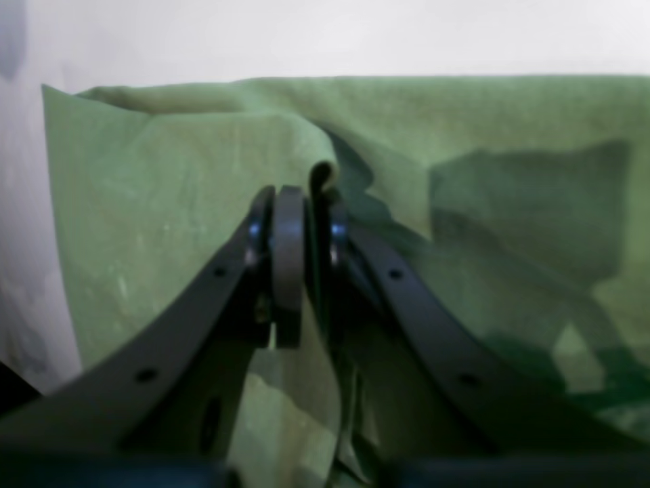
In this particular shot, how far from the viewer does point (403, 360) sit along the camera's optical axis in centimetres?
6.9

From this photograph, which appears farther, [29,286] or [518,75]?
[29,286]

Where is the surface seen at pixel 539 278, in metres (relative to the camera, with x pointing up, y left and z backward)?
(-0.009, -0.056, -0.100)

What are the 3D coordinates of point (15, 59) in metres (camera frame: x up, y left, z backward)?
(0.119, 0.200, -0.227)

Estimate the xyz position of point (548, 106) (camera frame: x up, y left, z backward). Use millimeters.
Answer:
(35, -57, -97)

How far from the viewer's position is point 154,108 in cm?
16.0

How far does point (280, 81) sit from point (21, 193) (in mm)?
260

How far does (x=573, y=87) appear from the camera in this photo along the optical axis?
9.4 cm

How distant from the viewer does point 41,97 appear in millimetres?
222

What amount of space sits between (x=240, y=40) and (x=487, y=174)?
0.104m

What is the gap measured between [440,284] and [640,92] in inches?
2.57

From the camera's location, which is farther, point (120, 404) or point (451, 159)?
point (451, 159)

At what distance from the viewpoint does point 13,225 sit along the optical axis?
0.966 feet

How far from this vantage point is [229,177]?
14.3cm

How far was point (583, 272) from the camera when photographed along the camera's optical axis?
0.096 meters

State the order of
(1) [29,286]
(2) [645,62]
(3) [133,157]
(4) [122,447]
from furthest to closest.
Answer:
1. (1) [29,286]
2. (3) [133,157]
3. (2) [645,62]
4. (4) [122,447]

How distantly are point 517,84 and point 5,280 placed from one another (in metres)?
0.437

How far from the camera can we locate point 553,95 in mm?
96

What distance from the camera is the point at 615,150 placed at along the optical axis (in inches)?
3.67

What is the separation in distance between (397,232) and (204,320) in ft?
0.222

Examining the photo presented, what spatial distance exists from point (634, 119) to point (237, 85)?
12.1 cm

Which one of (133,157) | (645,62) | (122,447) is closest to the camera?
(122,447)

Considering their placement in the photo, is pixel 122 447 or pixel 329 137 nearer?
pixel 122 447
